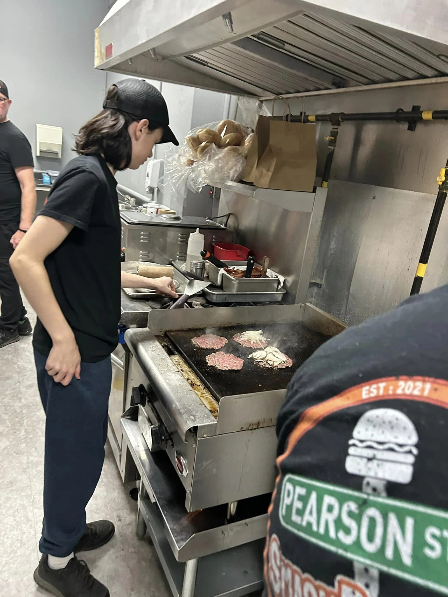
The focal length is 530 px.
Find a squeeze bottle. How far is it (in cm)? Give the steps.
Position in the image: (194, 247)
Edge pixels: (189, 271), (198, 228)
Size in the image = √((198 − 189)² + (271 − 228)²) = 44 px
True size ≈ 21.9 cm
Depth = focal length × true size ÷ size in the image = 530 × 21.9 ÷ 44 = 263.8 cm
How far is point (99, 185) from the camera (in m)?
1.70
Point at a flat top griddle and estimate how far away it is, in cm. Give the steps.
Position in the image: (251, 369)
Edge pixels: (186, 362), (322, 343)
Size in the image = √((322 − 186)² + (362 − 343)²) = 137 px
True size ≈ 51.0 cm
Depth = focal length × true size ÷ size in the image = 530 × 51.0 ÷ 137 = 197.3 cm
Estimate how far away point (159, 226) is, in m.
2.78
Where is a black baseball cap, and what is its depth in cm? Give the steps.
Position in the image: (143, 104)
Edge pixels: (115, 83), (178, 141)
Size in the image = √((178 − 115)² + (141 − 83)²) = 86 px
True size ≈ 28.8 cm
Depth = focal length × true size ÷ size in the image = 530 × 28.8 ÷ 86 = 177.5 cm
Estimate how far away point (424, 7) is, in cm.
141.6
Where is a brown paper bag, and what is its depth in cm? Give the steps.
Position in the image: (286, 156)
Edge pixels: (285, 190), (287, 121)
Size in the image = √((287 − 285)² + (190 − 121)²) = 69 px
True size ≈ 29.7 cm
Depth = focal length × true size ÷ size in the image = 530 × 29.7 ÷ 69 = 228.1 cm
